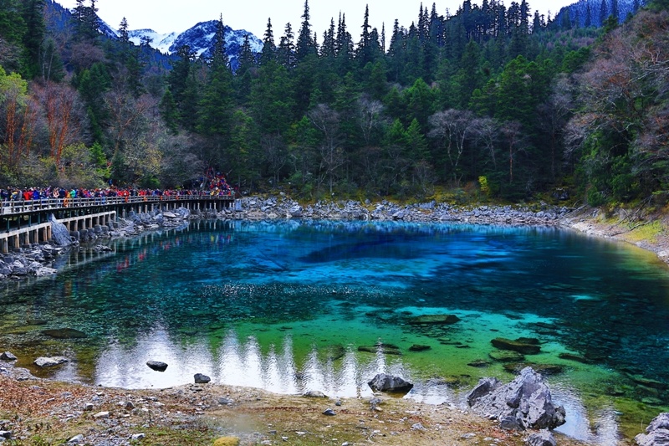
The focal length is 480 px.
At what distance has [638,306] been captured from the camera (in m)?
21.6

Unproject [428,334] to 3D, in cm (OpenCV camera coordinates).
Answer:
(348, 412, 1764)

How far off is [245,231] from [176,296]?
32.6 m

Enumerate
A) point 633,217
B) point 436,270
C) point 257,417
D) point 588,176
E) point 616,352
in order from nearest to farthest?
point 257,417
point 616,352
point 436,270
point 633,217
point 588,176

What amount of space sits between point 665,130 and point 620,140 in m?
11.6

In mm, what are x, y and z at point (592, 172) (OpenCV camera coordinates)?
(29000, -5640, 53562)

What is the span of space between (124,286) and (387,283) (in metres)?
14.6

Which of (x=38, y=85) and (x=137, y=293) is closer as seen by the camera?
(x=137, y=293)

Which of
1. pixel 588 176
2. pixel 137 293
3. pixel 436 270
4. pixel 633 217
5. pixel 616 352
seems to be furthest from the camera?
pixel 588 176

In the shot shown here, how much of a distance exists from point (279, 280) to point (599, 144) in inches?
1642

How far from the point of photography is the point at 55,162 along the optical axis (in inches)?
2018

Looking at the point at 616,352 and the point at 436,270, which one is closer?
the point at 616,352

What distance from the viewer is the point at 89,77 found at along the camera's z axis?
7519cm

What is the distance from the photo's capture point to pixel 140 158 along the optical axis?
222 ft

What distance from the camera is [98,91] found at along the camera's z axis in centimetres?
7525

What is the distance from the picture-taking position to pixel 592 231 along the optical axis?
52.1 metres

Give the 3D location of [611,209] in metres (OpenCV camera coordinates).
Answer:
(30.42, -1.47, 52.28)

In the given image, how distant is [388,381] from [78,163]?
177 ft

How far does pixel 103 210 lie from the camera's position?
5106 cm

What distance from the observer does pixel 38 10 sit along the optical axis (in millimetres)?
79000

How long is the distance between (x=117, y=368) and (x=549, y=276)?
25.4m

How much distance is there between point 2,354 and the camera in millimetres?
13727

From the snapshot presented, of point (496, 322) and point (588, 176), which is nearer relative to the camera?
point (496, 322)
